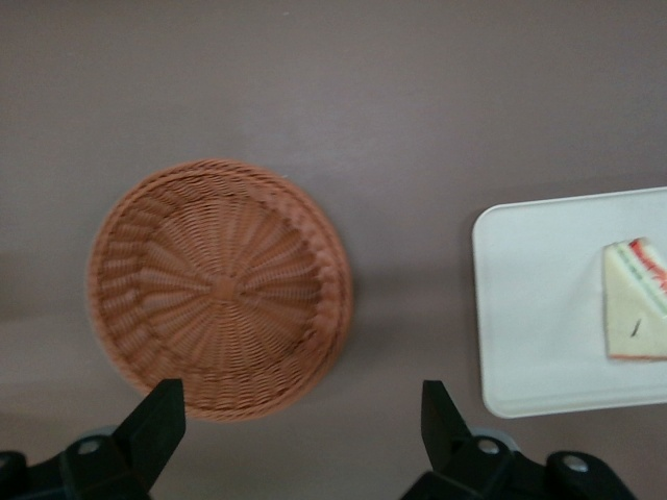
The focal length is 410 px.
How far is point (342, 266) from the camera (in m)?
0.43
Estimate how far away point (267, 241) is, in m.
0.47
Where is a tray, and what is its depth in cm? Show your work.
Pixel: (545, 361)
Edges: (568, 198), (582, 409)
Apparent size = √((582 − 568)² + (409 − 198)²) = 211 px
Real size ≈ 26.5 cm
Depth = focal length × real size / apparent size = 410 × 26.5 / 211 = 51.5 cm
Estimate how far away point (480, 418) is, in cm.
51.2
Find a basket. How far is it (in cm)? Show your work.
Pixel: (221, 280)
Edges: (101, 229), (341, 349)
Apparent size = √((341 − 101)² + (349 − 229)²) = 268 px
Real size ≈ 29.1 cm
Depth = focal length × real size / apparent size = 410 × 29.1 / 268 = 44.5 cm
